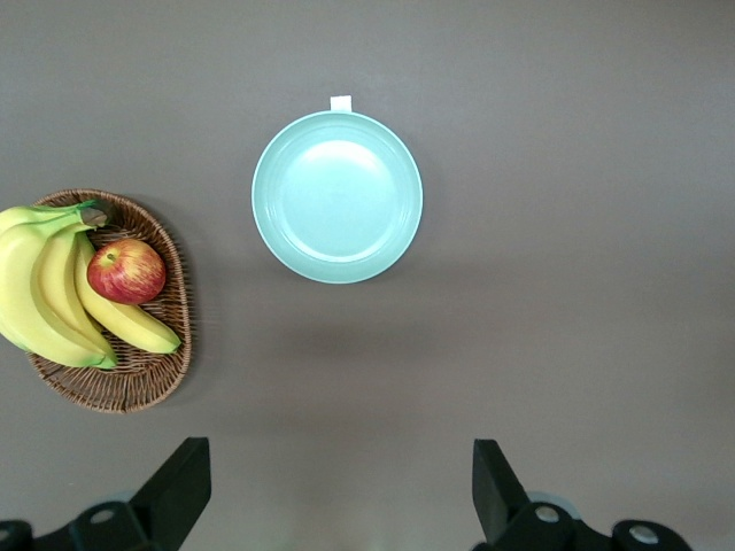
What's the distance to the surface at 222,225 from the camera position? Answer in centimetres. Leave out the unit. 54.4
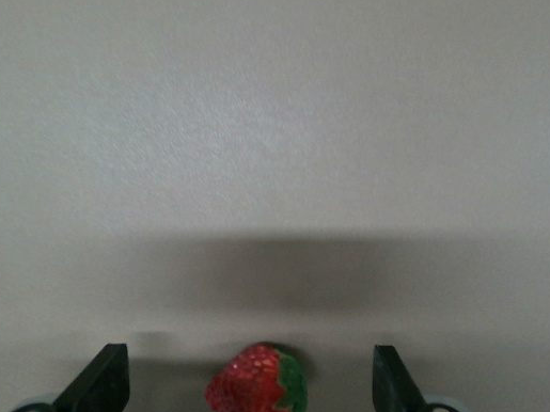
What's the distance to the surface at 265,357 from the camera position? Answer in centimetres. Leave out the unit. 15.5
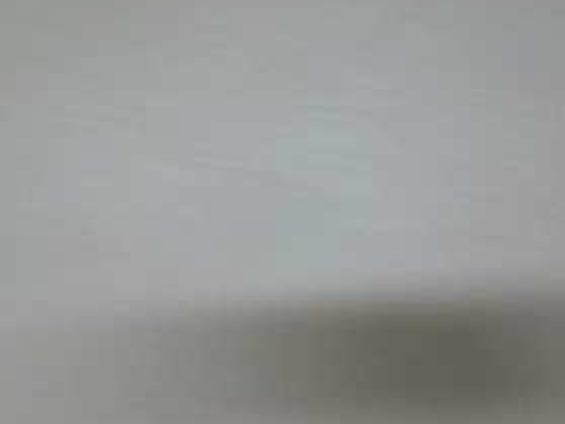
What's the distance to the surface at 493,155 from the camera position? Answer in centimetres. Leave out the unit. 19.8
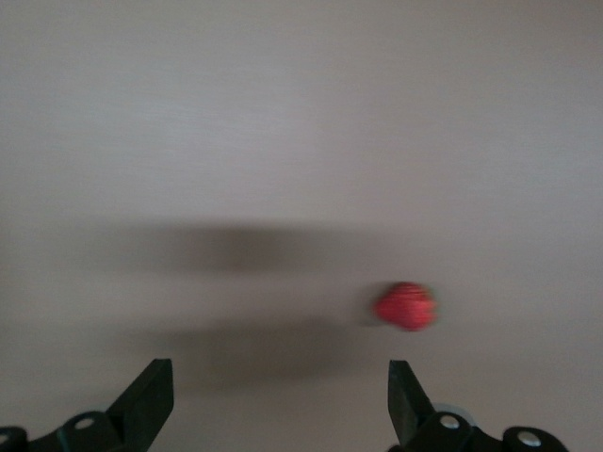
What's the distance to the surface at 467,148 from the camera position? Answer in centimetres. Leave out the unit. 25.0
